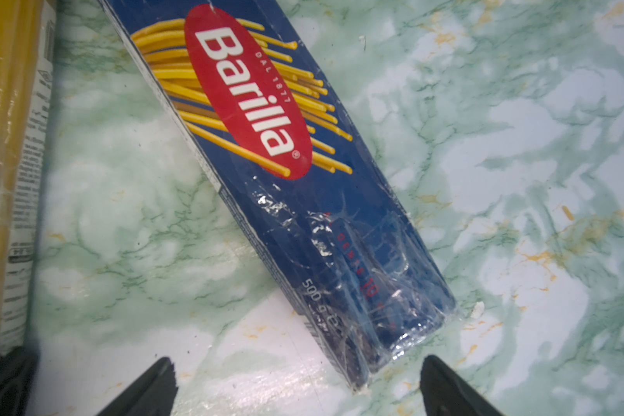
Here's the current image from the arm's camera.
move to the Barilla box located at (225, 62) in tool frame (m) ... left 0.029, up 0.095, forward 0.067
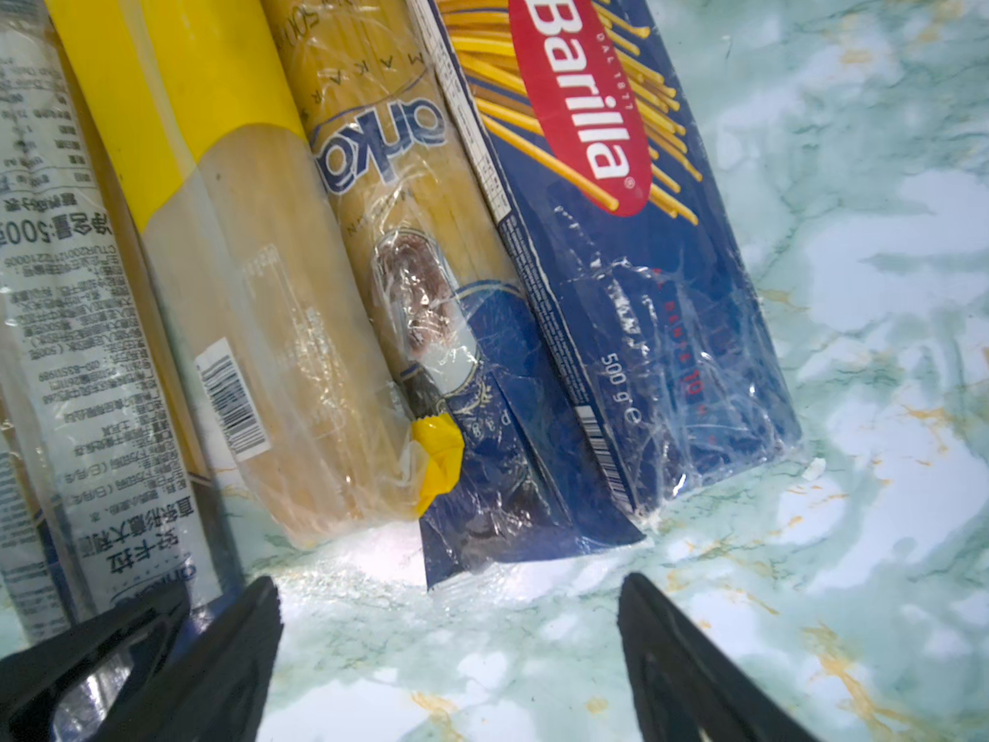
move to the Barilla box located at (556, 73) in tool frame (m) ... right 0.036, up 0.104, forward 0.091
